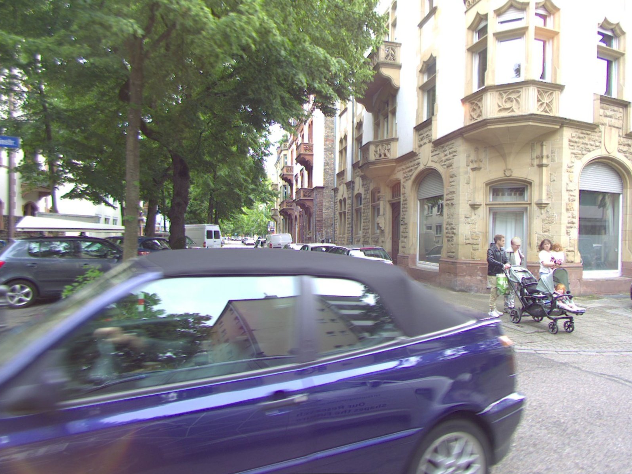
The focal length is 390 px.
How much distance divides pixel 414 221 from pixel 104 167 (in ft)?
35.1

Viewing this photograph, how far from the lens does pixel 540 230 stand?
33.6ft

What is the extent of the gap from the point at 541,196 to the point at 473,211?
1.76 m

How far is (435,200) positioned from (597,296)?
646 centimetres

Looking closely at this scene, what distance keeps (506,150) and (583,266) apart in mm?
4025

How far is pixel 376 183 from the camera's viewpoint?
17546mm

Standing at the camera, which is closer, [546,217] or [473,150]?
[546,217]

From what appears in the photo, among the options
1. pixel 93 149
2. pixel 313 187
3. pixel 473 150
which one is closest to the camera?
pixel 473 150

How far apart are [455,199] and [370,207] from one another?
24.5 ft

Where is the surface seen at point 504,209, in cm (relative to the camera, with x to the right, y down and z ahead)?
(558, -78, 1128)

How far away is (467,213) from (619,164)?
15.6 feet

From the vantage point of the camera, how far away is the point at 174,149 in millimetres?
14830

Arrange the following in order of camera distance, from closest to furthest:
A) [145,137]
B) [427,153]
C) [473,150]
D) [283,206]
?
[473,150], [427,153], [145,137], [283,206]

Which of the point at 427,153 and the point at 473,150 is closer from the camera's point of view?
the point at 473,150

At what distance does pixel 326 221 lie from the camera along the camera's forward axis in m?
31.2

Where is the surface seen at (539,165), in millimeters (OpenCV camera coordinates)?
(6020, -1857, 10236)

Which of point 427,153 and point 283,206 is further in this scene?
point 283,206

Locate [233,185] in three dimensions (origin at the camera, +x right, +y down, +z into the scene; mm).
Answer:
(-6884, -4166, 33023)

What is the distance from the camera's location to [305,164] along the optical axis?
3475 cm

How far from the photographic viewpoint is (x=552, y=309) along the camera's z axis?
272 inches

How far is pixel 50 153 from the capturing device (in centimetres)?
976

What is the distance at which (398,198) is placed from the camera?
1529 centimetres

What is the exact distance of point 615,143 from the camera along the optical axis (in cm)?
1090
